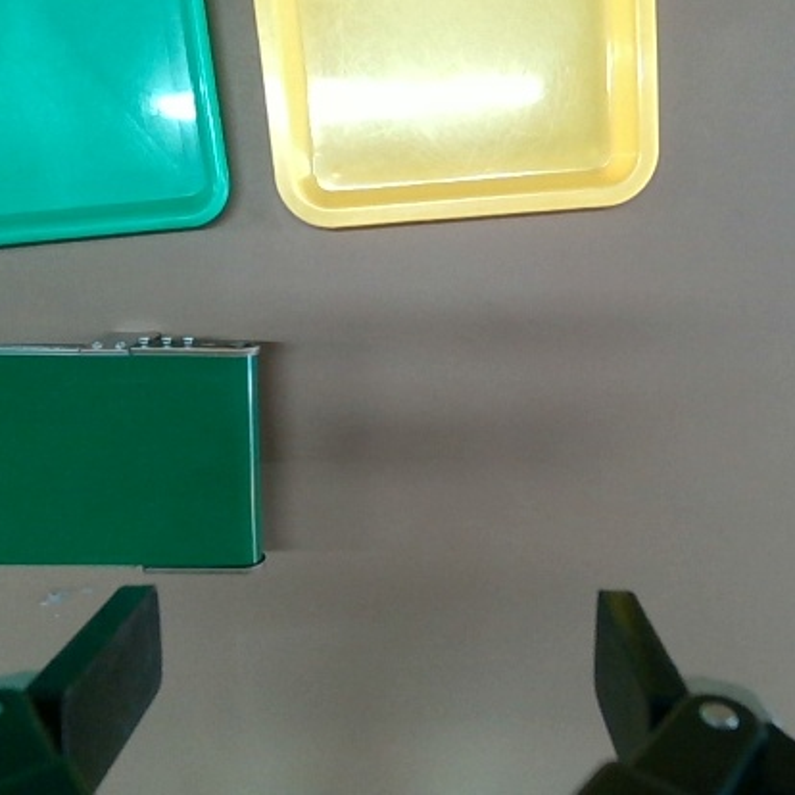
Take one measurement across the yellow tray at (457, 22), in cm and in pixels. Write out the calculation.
True span ≈ 26.1 cm
Opposite edges: (263, 50), (654, 43)
Apparent span = √((654 − 263)² + (50 − 43)²) = 391 px
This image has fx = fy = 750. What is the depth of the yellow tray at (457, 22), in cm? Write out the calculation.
Distance = focal length × true span ÷ apparent span = 750 × 26.1 ÷ 391 = 50.1 cm
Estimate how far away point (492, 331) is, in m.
0.56
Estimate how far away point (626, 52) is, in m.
0.51
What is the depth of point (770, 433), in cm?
58.3
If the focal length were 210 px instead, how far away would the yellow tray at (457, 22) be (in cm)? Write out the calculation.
Distance = focal length × true span ÷ apparent span = 210 × 26.1 ÷ 391 = 14.0 cm
